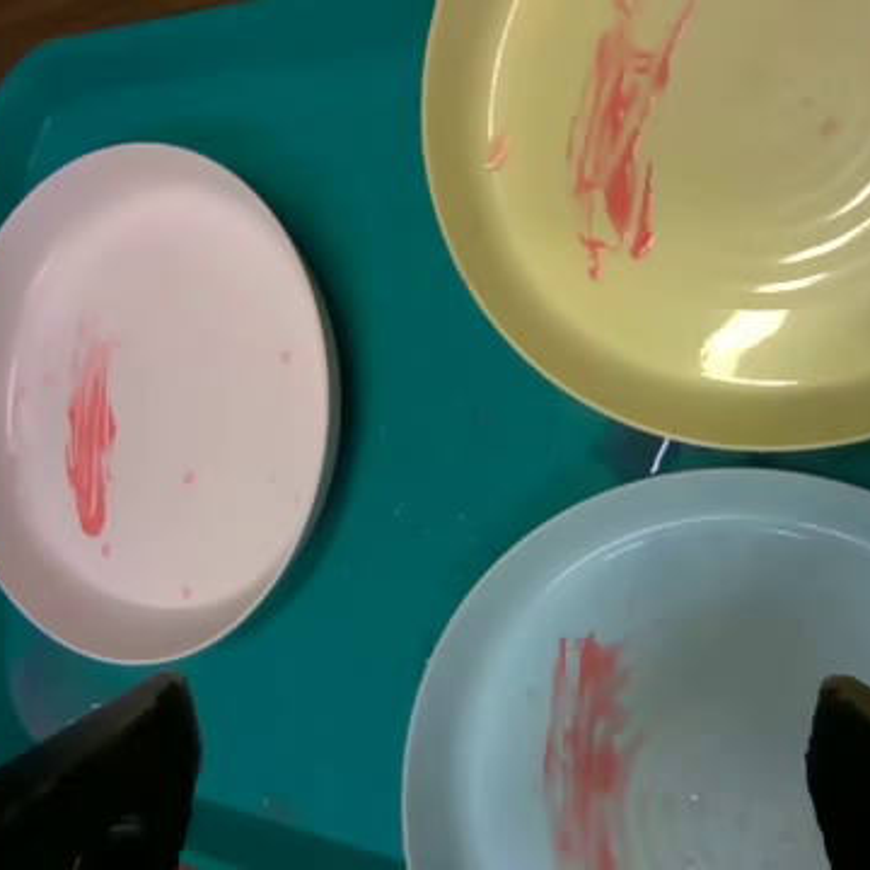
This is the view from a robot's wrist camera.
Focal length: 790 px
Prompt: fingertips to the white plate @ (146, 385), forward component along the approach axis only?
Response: Close to 206 millimetres.

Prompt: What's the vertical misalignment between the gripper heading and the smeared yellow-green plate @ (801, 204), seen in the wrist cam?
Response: Go 40 millimetres up.

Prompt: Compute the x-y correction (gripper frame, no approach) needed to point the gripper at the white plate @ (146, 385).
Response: Move the gripper 137 millimetres left and 37 millimetres down.

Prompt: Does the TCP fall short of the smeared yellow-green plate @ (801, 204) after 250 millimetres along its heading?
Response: no

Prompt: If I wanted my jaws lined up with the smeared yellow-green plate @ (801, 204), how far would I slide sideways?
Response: Just about 78 millimetres right.

